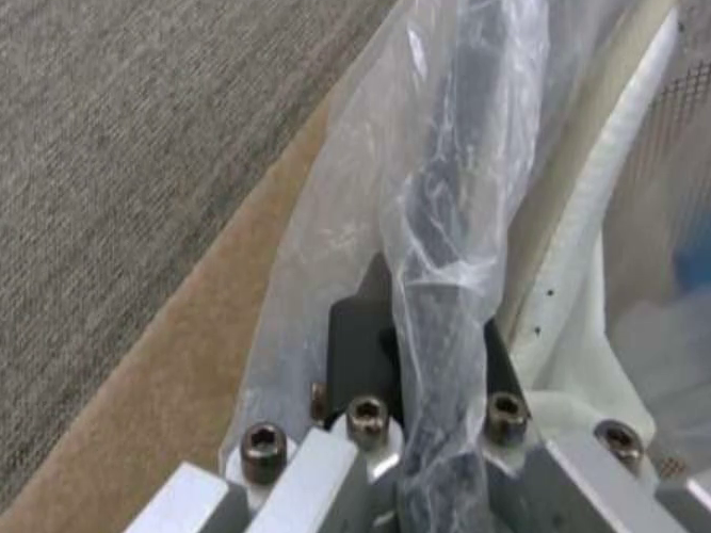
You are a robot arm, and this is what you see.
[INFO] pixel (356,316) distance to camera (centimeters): 12
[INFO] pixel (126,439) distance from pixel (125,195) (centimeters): 16
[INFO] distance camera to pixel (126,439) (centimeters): 37
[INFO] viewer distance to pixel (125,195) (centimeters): 44
